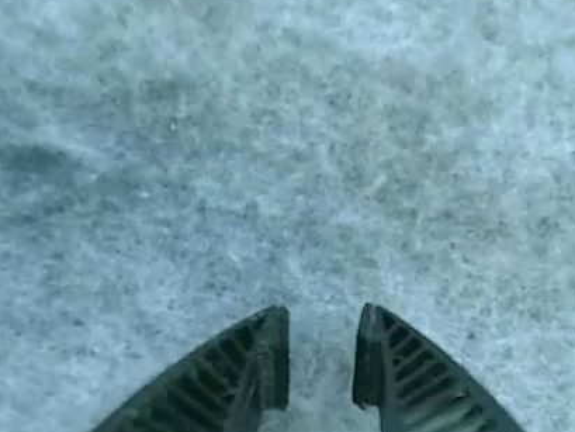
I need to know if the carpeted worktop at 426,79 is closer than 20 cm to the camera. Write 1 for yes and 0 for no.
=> 1
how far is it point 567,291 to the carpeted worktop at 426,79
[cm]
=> Close to 5.3 cm.
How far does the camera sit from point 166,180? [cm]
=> 12.0 cm, roughly.
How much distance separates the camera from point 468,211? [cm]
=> 12.6 cm from the camera.
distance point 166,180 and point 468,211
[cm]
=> It's about 6.0 cm.
